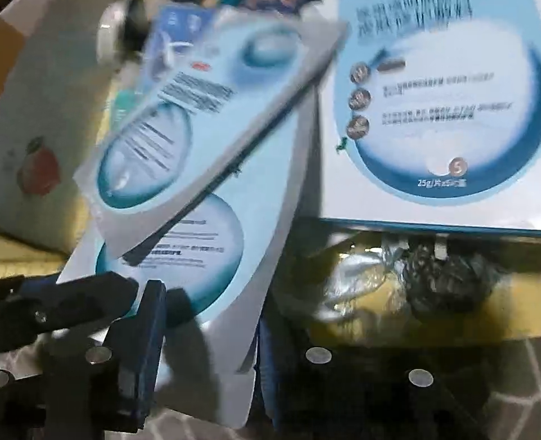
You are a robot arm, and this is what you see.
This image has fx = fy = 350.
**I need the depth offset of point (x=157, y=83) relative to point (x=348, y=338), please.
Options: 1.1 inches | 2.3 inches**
1.1 inches

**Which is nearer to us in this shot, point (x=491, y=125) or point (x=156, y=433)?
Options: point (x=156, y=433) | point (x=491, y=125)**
point (x=491, y=125)

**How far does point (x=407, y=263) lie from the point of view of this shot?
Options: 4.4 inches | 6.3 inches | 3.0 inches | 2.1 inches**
6.3 inches

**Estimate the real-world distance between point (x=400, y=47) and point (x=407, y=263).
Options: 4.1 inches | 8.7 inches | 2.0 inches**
4.1 inches

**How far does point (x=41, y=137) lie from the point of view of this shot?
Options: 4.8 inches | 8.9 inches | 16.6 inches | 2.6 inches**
8.9 inches

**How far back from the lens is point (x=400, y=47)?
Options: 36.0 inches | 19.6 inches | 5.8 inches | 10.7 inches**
5.8 inches

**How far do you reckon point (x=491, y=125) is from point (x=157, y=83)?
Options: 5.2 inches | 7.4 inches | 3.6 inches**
7.4 inches

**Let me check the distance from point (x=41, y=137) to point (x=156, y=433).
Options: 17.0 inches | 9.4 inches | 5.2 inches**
9.4 inches

